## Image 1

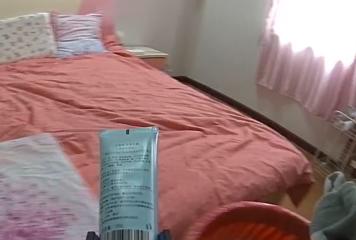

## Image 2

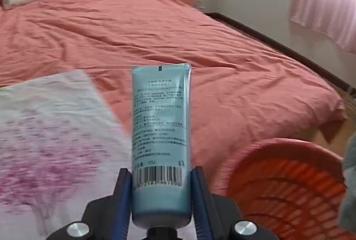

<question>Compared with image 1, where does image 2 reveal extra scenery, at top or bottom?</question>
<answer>Bottom</answer>
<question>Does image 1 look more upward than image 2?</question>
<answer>Yes</answer>
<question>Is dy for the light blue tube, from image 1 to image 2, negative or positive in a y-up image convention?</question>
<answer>Positive</answer>
